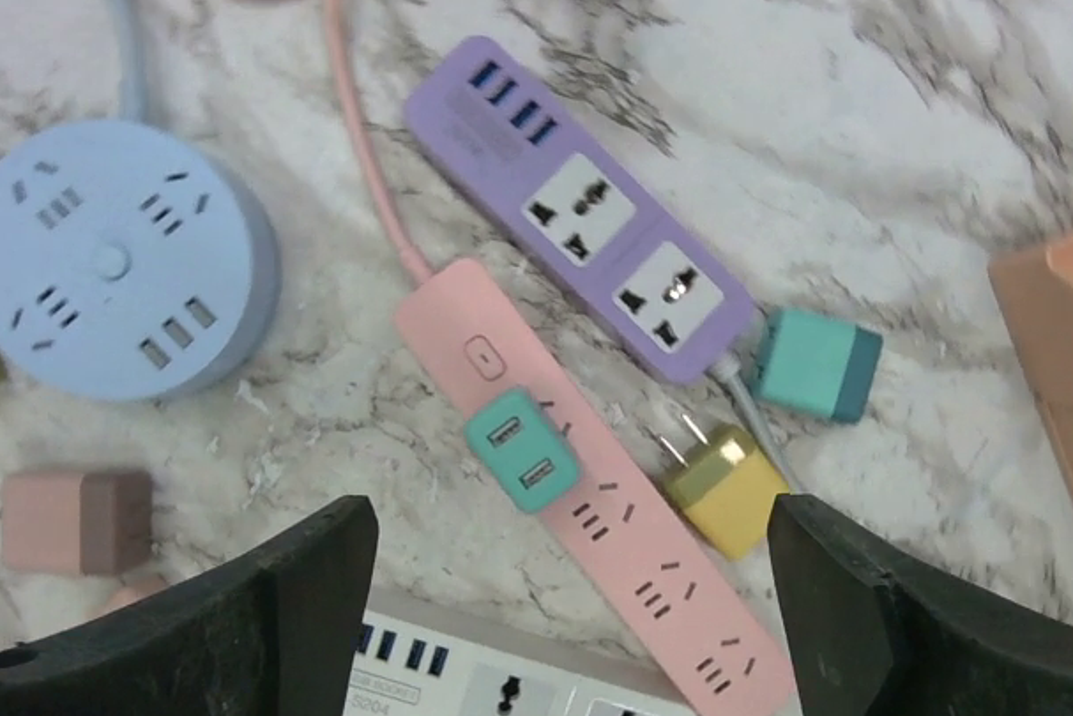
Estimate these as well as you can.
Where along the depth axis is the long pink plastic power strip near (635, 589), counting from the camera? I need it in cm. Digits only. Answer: 31.6
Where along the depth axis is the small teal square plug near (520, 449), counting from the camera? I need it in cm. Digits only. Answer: 26.3
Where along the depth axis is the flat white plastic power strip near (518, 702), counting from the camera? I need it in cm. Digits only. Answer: 31.3
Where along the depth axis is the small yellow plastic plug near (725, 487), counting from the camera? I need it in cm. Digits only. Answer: 31.7
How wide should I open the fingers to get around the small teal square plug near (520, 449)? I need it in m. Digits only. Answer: 0.027
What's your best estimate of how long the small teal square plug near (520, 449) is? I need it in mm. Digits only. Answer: 39
